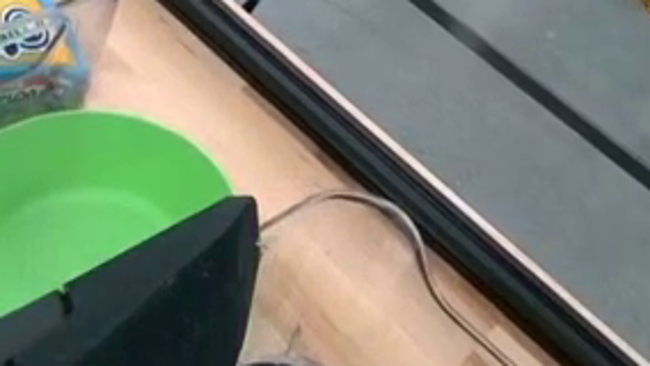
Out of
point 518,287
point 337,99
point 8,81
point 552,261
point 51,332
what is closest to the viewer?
point 51,332

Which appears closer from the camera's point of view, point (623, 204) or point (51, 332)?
point (51, 332)

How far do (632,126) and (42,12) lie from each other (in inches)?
79.79

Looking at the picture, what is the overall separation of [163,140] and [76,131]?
38mm

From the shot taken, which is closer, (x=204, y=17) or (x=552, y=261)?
(x=204, y=17)

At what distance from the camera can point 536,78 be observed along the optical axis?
2.09 metres

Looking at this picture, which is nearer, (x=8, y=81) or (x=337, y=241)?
(x=8, y=81)

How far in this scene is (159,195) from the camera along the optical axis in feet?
1.24

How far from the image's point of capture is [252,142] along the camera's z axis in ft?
1.43

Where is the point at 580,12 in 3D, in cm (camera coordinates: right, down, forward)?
(86.6, -57.5, 239.8)

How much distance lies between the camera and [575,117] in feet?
6.64

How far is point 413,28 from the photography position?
2.07 m

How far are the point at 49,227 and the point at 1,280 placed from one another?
1.24 inches

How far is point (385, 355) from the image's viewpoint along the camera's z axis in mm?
374

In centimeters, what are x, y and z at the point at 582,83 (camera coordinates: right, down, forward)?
(77.1, -29.5, 213.4)

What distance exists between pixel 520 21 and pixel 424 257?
2.01m

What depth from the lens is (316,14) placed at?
6.533 ft

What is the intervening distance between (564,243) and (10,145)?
5.039 ft

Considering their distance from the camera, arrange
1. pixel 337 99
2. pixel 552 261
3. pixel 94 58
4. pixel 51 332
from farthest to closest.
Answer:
pixel 552 261
pixel 337 99
pixel 94 58
pixel 51 332

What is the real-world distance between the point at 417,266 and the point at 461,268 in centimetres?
2.6

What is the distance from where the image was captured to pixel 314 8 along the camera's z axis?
201.1cm

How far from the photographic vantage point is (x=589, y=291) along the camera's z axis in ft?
5.35

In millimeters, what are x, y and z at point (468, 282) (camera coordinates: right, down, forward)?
(81, 55, 415)
